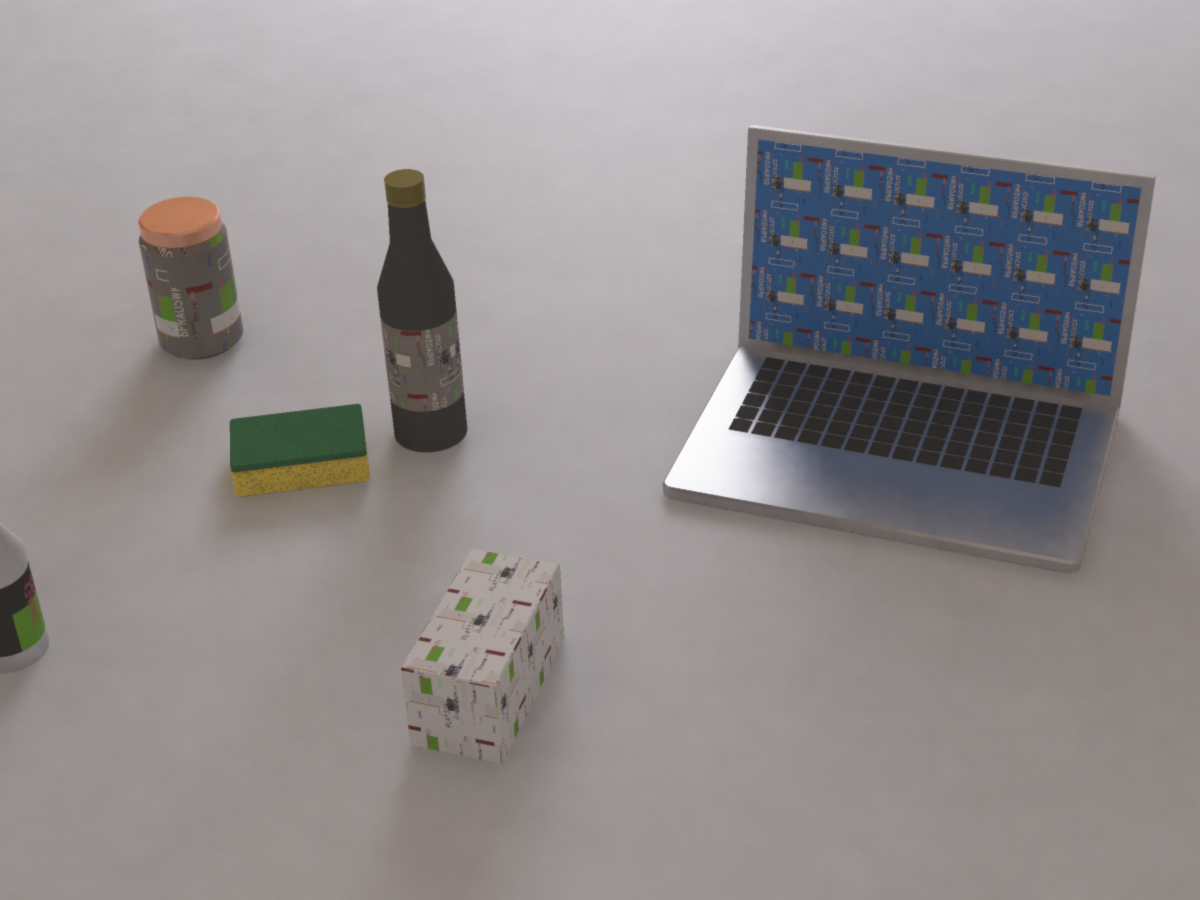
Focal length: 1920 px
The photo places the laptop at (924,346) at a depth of 1.57 meters.
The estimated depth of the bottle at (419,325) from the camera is 1.47 meters.
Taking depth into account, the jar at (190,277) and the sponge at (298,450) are 0.22 meters apart.
